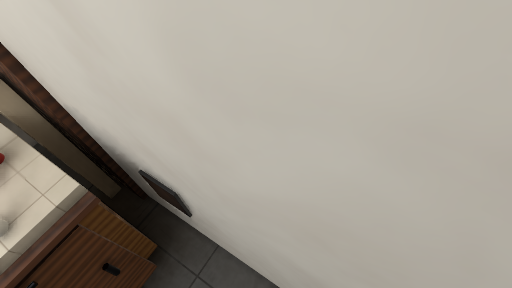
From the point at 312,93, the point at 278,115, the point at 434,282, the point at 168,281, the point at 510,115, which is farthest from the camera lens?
the point at 168,281

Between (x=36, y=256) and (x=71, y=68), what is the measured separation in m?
0.569

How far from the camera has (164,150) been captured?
675 millimetres

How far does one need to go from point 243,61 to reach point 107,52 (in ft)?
0.942

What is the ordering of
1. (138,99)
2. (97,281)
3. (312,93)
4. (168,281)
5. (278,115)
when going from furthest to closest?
1. (168,281)
2. (97,281)
3. (138,99)
4. (278,115)
5. (312,93)

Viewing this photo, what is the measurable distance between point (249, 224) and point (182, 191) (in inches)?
12.92

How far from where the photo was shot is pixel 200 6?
0.774 feet

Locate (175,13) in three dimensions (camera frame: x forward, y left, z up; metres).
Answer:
(0.262, 0.079, 0.128)

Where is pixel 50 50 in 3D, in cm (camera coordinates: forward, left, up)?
(59.2, 45.6, 20.8)

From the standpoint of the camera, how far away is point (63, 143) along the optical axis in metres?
1.347

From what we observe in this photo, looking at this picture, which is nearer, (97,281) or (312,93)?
(312,93)

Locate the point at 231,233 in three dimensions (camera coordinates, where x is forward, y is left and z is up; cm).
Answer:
(103.1, 9.5, -34.6)

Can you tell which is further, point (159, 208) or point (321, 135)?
point (159, 208)

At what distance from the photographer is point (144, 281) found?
1.426 metres

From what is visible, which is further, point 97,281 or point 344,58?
point 97,281

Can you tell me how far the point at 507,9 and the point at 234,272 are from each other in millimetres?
1597

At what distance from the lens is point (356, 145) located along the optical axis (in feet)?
0.836

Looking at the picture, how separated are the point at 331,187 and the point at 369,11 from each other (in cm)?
22.7

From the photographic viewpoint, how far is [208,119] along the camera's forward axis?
1.301ft

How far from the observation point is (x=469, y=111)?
17.1 centimetres

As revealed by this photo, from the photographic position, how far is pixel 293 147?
32.1 cm

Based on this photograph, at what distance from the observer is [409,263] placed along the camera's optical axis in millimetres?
374

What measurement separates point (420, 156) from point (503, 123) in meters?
0.063
